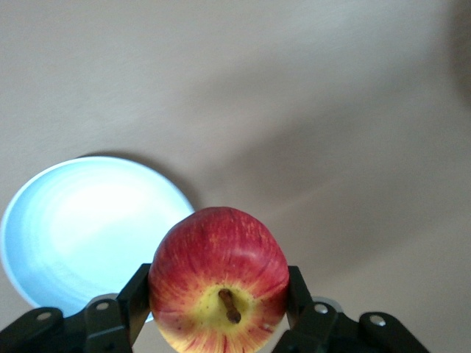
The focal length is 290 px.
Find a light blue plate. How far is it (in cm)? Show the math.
Pixel: (92, 218)
Edges: (17, 289), (147, 167)
Size in the image = √((147 - 17)² + (289 - 167)²) = 178 px
True size ≈ 18.6 cm
Depth = focal length × true size / size in the image = 290 × 18.6 / 178 = 30.3 cm
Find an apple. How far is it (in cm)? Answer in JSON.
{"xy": [219, 275], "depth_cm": 11.9}
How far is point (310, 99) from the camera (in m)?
0.312
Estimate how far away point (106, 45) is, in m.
0.274
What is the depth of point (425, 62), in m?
0.318
